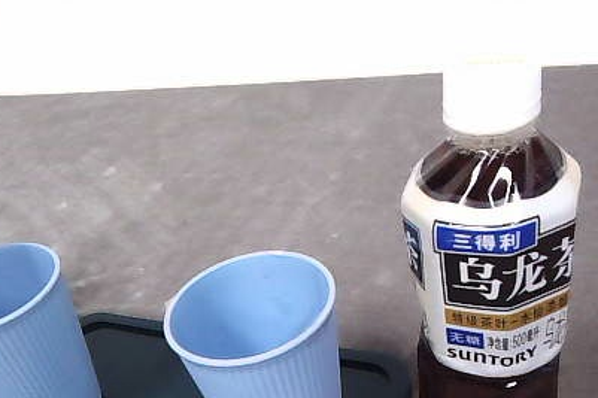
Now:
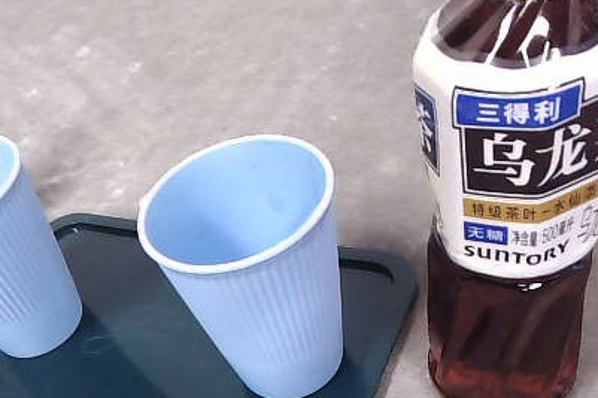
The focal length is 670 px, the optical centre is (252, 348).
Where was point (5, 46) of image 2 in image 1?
[38, 164]
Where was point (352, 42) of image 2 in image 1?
[351, 171]
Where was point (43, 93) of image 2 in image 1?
[72, 206]
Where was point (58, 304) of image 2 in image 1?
[81, 394]
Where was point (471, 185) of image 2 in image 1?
[451, 298]
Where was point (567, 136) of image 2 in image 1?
[528, 261]
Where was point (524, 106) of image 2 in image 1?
[491, 237]
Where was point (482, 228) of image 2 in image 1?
[462, 334]
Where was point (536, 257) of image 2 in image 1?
[508, 359]
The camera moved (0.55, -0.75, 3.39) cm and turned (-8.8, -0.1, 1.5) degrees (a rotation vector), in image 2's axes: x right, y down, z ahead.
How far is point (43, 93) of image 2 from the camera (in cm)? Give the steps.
In image 1: (72, 206)
Lens distortion: small
Without the rotation = (72, 206) rotated by (8.8, 0.1, -1.5) degrees = (60, 99)
Disparity in x = 60 - 43 = 17 px
Pixels from centre = 60 - 252 = -192 px
Depth = (focal length * move right - pixels from centre * move ahead) / disparity = (670 * 0.55 - (-192) * 3.39) / 17 = (368.5 - (-650.88)) / 17 = 1019.38 / 17 = 60.0 cm
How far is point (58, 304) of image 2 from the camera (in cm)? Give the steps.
In image 1: (81, 394)
Lens distortion: small
Without the rotation = (81, 394) rotated by (8.8, 0.1, -1.5) degrees = (82, 295)
Disparity in x = 82 - 58 = 24 px
Pixels from centre = 82 - 252 = -170 px
Depth = (focal length * move right - pixels from centre * move ahead) / disparity = (670 * 0.55 - (-170) * 3.39) / 24 = (368.5 - (-576.3)) / 24 = 944.8 / 24 = 39.4 cm
